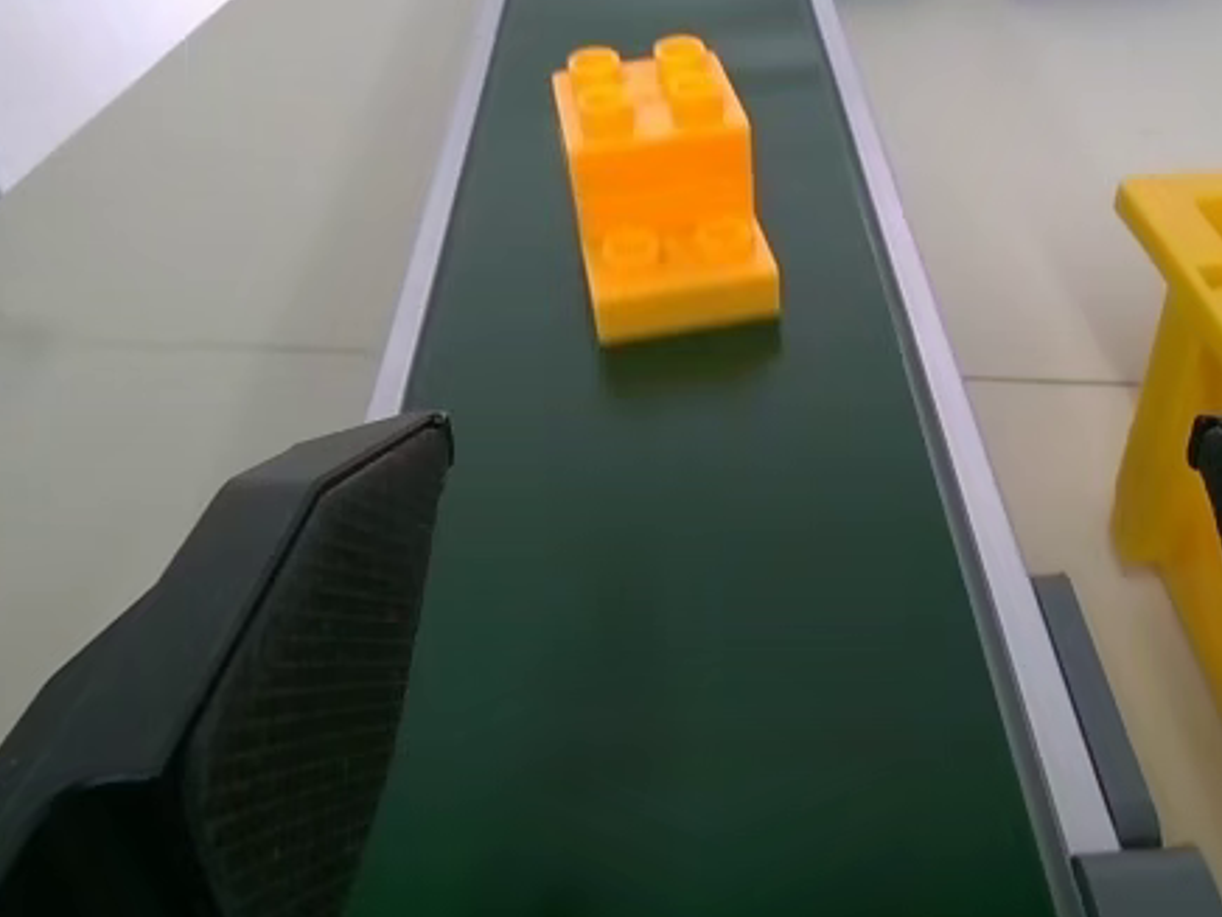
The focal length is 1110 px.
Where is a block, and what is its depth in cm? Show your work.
Location: (660, 186)
Edge pixels: (575, 202), (751, 171)
Size in the image = sqrt((751 - 575)^2 + (202 - 171)^2) = 179 px
Actual size: about 3.1 cm
Depth = focal length * actual size / size in the image = 1110 * 3.1 / 179 = 19.2 cm
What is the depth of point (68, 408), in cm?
29.7
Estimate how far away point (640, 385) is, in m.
0.180
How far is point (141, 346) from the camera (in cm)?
31.7
